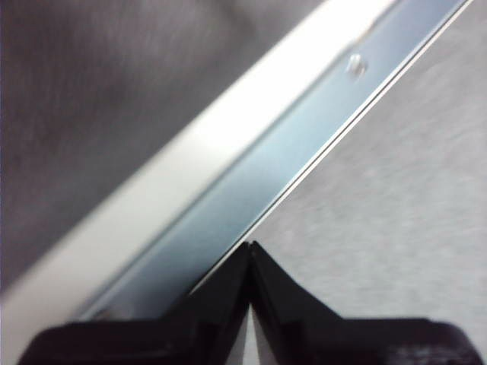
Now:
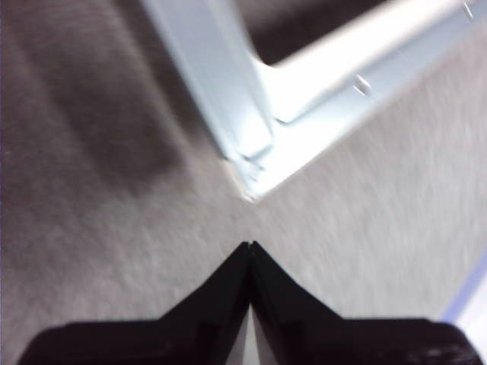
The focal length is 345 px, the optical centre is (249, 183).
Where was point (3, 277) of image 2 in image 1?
out of view
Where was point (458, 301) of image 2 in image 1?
out of view
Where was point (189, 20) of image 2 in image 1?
out of view
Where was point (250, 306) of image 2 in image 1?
on the gripper
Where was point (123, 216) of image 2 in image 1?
out of view
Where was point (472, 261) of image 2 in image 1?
out of view
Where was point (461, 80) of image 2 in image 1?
[435, 138]
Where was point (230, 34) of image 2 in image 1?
out of view
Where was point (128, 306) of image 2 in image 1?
out of view
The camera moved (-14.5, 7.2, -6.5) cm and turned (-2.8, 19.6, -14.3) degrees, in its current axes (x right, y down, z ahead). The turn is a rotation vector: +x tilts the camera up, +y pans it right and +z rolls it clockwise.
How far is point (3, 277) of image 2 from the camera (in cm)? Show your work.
Same point in image 1: out of view, so can't triangulate
Depth by eye ≈ 12.8 cm
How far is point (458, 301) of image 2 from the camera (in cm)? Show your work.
Same point in image 1: out of view, so can't triangulate
Depth by eye ≈ 32.8 cm
